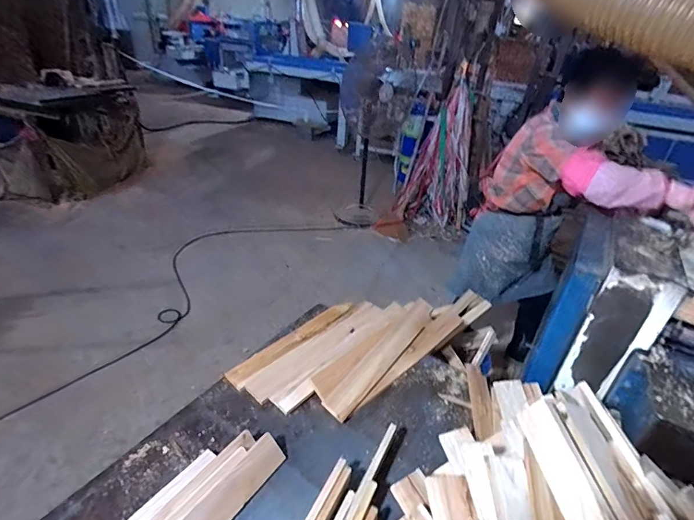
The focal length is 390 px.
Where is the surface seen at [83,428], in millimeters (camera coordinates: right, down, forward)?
(-1041, 669, 1570)

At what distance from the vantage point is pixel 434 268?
8.476 feet

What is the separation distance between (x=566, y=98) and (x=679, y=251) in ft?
1.692

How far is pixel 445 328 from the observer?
3.796ft

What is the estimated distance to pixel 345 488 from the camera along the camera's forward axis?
2.338 ft

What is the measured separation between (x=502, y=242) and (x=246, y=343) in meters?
1.309

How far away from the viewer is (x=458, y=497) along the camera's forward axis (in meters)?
0.616

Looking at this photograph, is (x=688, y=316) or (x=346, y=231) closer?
(x=688, y=316)

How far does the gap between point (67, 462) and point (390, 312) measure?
4.386 ft

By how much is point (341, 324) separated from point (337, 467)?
18.63 inches

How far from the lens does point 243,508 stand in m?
0.729

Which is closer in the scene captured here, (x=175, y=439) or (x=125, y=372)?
(x=175, y=439)

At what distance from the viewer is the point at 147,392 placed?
1737 mm

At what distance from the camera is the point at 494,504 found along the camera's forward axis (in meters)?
0.599

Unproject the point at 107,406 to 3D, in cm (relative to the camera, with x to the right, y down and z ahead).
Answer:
(-100.3, 61.7, 165.6)

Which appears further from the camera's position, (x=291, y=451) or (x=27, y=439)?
(x=27, y=439)

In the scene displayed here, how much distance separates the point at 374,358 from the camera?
1.024 metres

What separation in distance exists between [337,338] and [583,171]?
0.826m

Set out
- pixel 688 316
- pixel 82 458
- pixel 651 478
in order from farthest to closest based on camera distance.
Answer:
pixel 82 458 → pixel 688 316 → pixel 651 478

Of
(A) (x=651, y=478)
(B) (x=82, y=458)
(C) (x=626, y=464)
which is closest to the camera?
(A) (x=651, y=478)

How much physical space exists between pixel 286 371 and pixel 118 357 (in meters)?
1.251

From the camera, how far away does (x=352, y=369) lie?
98.3 centimetres

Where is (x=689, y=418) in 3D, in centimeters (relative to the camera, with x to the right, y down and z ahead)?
(60.5, 28.1, 65.2)
